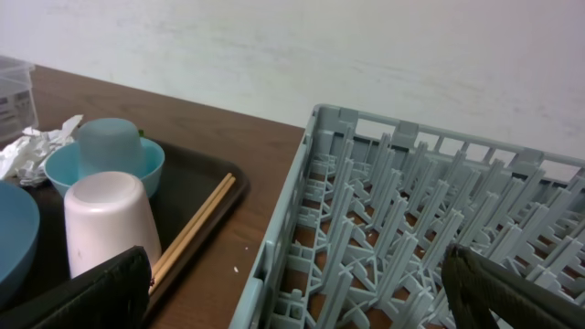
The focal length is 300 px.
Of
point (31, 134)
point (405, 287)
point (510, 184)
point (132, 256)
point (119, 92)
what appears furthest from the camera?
point (119, 92)

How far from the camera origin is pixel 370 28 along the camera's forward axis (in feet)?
1.680

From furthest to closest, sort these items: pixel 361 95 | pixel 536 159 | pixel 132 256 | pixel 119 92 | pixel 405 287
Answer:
pixel 119 92 > pixel 361 95 > pixel 536 159 > pixel 405 287 > pixel 132 256

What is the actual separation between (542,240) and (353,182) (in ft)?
0.881

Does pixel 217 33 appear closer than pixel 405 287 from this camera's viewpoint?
No

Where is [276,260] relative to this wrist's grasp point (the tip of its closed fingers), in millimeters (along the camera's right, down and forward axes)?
(-10, 38, 130)

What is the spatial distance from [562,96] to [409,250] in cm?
48.0

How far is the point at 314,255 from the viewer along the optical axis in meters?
0.310

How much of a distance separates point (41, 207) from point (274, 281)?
0.274 metres

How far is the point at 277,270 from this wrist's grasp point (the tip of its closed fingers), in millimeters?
153

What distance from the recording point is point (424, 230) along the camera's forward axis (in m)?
0.369

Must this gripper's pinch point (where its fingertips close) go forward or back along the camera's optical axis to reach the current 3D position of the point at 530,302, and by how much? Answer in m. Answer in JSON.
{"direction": "back", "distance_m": 0.034}

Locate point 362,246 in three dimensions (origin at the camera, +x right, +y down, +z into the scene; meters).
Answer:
(0.083, 0.095, 0.337)

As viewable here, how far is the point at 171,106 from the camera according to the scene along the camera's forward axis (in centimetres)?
60.9

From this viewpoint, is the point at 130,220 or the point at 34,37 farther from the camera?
the point at 34,37

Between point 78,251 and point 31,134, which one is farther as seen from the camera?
point 31,134

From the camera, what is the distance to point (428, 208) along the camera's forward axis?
0.367 metres

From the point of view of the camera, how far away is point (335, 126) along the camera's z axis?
0.471m

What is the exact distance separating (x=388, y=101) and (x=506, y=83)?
19.5 centimetres

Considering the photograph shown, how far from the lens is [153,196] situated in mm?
359

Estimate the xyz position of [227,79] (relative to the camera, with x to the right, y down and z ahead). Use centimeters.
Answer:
(-12.9, -17.1, 61.0)

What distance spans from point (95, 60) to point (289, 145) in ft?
1.609

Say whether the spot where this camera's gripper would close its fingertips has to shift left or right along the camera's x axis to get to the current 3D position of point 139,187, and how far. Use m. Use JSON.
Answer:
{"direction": "left", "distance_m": 0.123}

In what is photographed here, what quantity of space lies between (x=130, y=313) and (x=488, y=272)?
0.097 m

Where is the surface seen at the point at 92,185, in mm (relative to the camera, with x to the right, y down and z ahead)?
(-157, 18, 235)

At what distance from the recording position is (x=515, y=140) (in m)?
0.544

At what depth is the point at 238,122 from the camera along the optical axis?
1.929 feet
